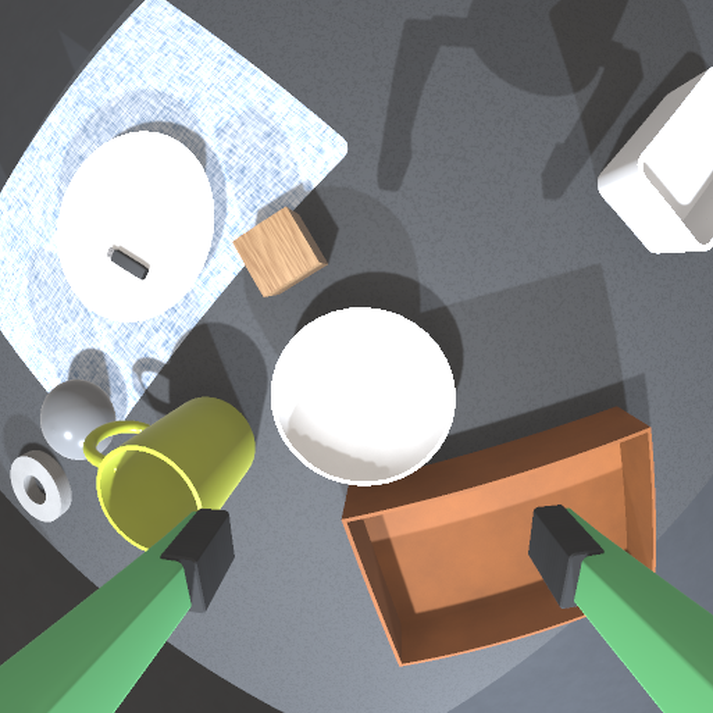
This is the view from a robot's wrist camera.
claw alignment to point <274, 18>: Left by 8.3 cm and up by 30.0 cm
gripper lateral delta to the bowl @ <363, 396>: Left by 1.0 cm
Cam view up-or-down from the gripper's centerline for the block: Up
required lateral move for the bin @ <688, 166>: Right
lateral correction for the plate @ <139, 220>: Left by 18.9 cm
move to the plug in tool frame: Left by 19.5 cm, up by 9.9 cm and forward by 21.2 cm
